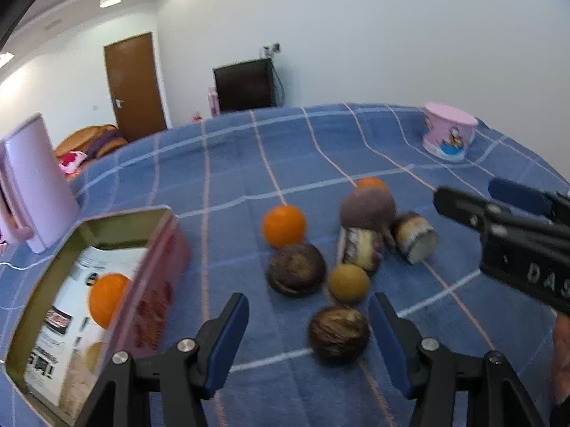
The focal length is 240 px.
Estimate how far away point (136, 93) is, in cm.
265.5
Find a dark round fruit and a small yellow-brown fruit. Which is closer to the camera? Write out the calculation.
Dark round fruit: at (337, 330), depth ≈ 12.5 cm
Small yellow-brown fruit: at (348, 284), depth ≈ 15.2 cm
Depths: 12.5 < 15.2
Closer to the camera: dark round fruit
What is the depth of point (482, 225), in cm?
9.6
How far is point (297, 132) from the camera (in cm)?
37.4
